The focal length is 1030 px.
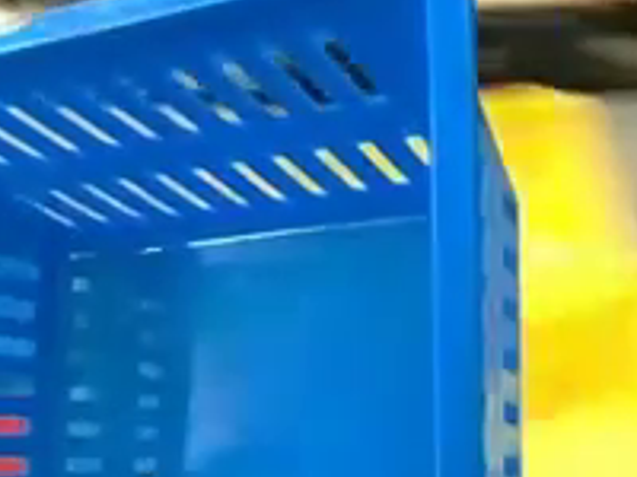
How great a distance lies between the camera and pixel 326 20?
129mm

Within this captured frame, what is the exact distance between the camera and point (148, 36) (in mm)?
137

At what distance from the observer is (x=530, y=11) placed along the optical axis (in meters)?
0.662

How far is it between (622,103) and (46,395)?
49.7 cm

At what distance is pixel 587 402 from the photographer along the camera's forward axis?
482mm

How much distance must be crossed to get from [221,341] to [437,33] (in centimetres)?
8.7

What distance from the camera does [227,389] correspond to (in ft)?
0.590

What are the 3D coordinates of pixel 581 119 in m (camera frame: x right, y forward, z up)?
(0.137, 0.545, 0.061)

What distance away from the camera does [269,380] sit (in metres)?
0.177

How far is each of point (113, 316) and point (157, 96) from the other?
0.188 feet

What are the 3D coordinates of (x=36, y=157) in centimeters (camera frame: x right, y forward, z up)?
(-4.4, 16.8, 1.2)

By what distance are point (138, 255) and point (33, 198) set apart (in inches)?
0.90

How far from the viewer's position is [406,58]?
5.26 inches

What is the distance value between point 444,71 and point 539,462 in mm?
389

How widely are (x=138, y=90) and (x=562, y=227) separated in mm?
421

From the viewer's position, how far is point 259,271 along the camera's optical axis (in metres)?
0.183

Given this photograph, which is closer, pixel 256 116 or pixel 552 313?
pixel 256 116

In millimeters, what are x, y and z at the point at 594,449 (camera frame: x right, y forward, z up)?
(128, 468, -99)

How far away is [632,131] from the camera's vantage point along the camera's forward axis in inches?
23.64
